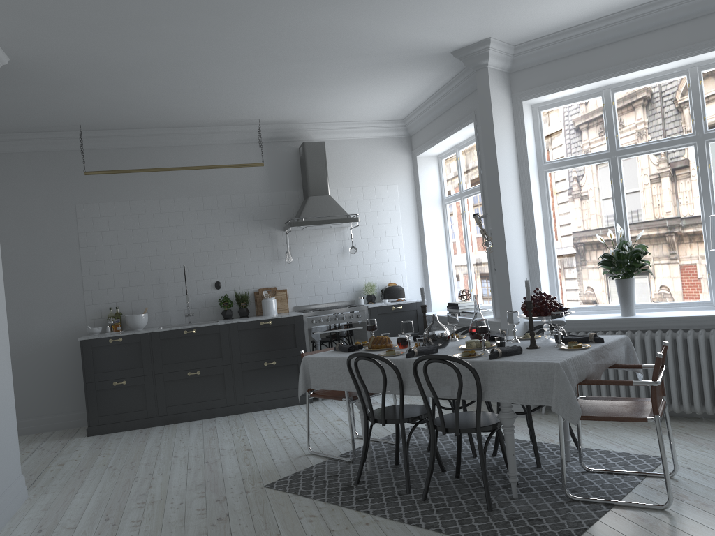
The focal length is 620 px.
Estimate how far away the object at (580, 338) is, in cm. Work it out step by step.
Endpoints: (561, 339), (603, 338)
Actual span ≈ 26.5 cm
Span in the image = √((603 − 561)² + (339 − 338)²) = 42 px
Distance = focal length × actual span ÷ span in the image = 620 × 26.5 ÷ 42 = 391.2 cm
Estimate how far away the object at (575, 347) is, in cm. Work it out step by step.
Endpoints: (560, 346), (591, 346)
Actual span ≈ 18.5 cm
Span in the image = 591 − 560 = 31 px
Distance = focal length × actual span ÷ span in the image = 620 × 18.5 ÷ 31 = 370.0 cm
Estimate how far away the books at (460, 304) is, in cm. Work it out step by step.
Endpoints: (447, 305), (473, 304)
Actual span ≈ 30.2 cm
Span in the image = √((473 − 447)² + (305 − 304)²) = 26 px
Distance = focal length × actual span ÷ span in the image = 620 × 30.2 ÷ 26 = 720.2 cm
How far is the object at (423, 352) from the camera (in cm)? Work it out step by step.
Endpoints: (406, 353), (438, 347)
Actual span ≈ 21.5 cm
Span in the image = √((438 − 406)² + (353 − 347)²) = 33 px
Distance = focal length × actual span ÷ span in the image = 620 × 21.5 ÷ 33 = 403.9 cm
